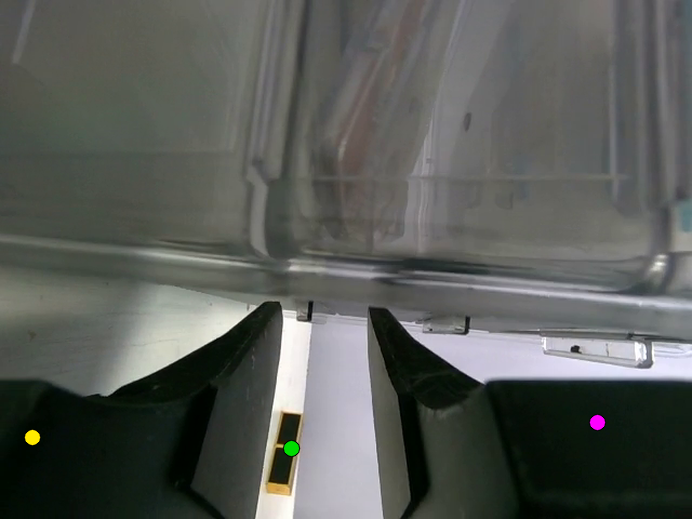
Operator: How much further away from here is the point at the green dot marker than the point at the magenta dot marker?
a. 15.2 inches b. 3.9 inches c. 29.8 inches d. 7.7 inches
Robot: a
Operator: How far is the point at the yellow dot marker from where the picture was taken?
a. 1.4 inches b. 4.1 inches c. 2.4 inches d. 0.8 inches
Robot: a
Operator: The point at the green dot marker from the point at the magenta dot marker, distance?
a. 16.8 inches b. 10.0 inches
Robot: a
